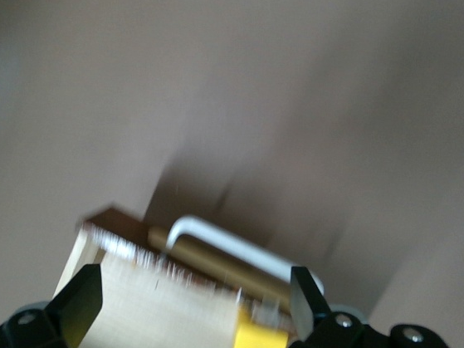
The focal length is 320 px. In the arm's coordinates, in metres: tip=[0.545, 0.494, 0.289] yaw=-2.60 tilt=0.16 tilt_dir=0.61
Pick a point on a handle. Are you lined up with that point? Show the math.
Handle: pixel (231, 243)
Where the gripper would land: (244, 172)
Error right in the image ≈ -0.001 m
Error up in the image ≈ -0.044 m
Image right, in the arm's axes = (cos(yaw), sin(yaw)) = (cos(-2.60), sin(-2.60)) = (-0.857, -0.516)
Image up, in the arm's axes = (-sin(yaw), cos(yaw)) = (0.516, -0.857)
Move = error right × image right + error up × image up = -0.001 × (-0.857, -0.516) + (-0.044) × (0.516, -0.857) = (-0.022, 0.038) m
New position = tip + move = (0.545, 0.494) + (-0.022, 0.038) = (0.523, 0.532) m
Length of the move = √((-0.022)² + 0.038²) = 0.044 m
Lined up (within 0.02 m)? 0.044 ≥ 0.02, so no
